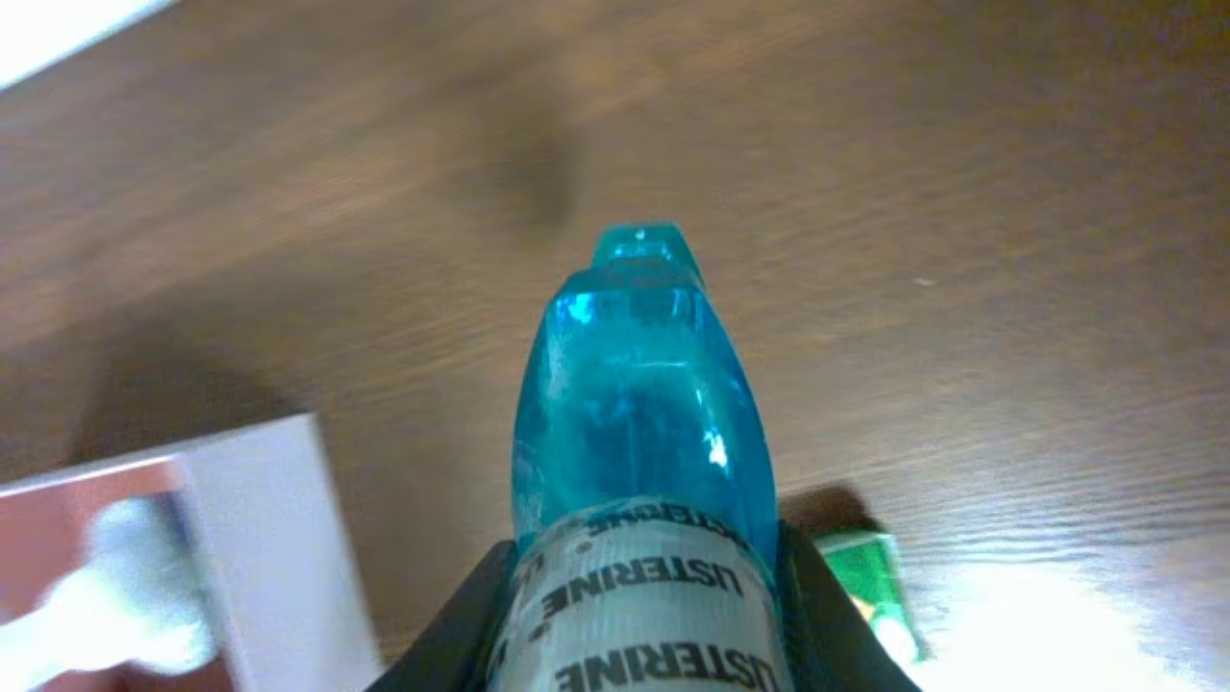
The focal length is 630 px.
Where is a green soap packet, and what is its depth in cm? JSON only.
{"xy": [860, 550], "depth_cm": 28.3}
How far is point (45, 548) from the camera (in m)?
0.380
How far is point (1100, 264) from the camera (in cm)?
27.7
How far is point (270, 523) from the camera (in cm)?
31.7
